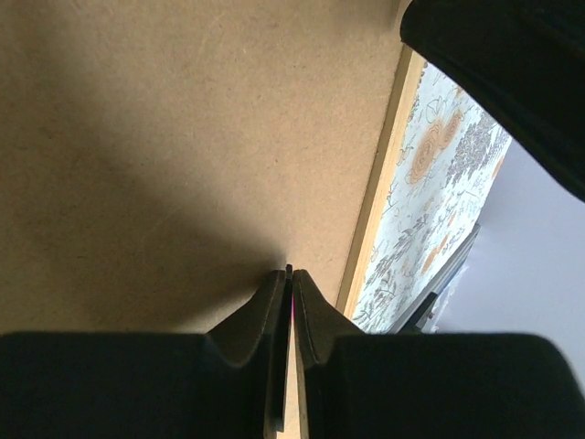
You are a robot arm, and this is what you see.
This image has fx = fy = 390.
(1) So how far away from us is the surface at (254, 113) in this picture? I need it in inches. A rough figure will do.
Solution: Around 4 in.
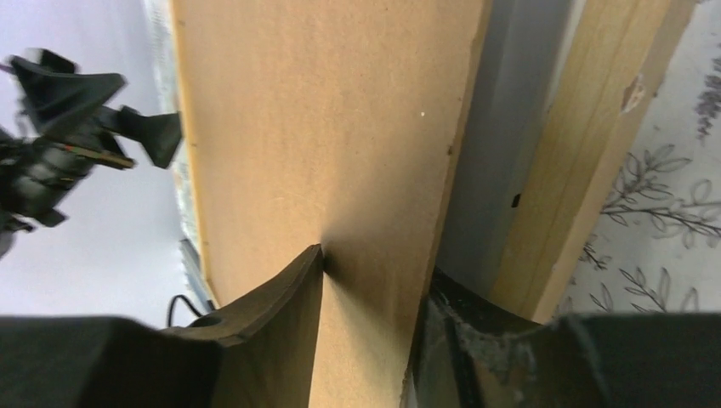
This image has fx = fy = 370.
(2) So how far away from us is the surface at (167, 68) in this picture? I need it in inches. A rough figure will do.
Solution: Around 20 in.
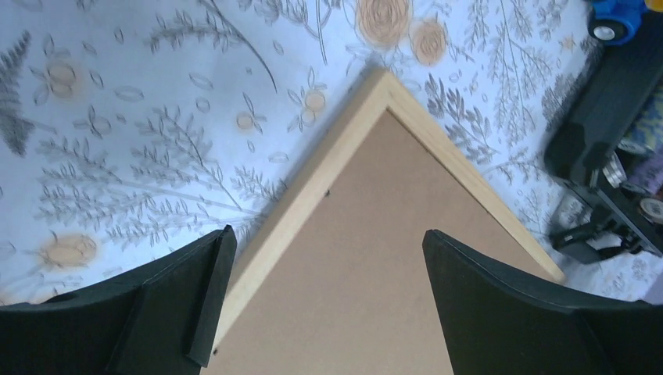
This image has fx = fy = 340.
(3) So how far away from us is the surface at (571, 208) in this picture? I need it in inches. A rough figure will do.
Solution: Around 16 in.
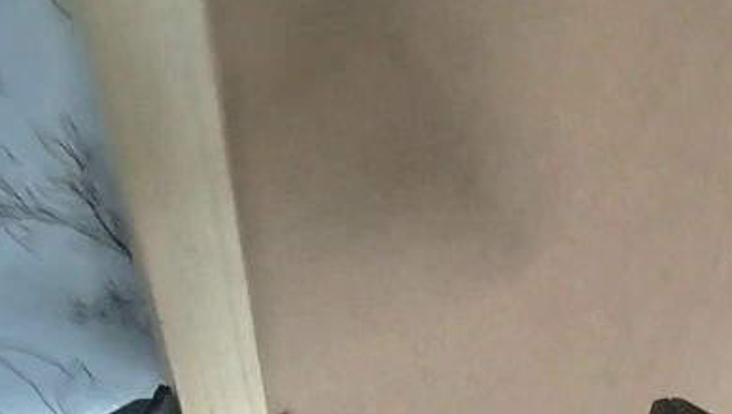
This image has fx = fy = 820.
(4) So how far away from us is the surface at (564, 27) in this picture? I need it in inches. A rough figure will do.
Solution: Around 6 in.
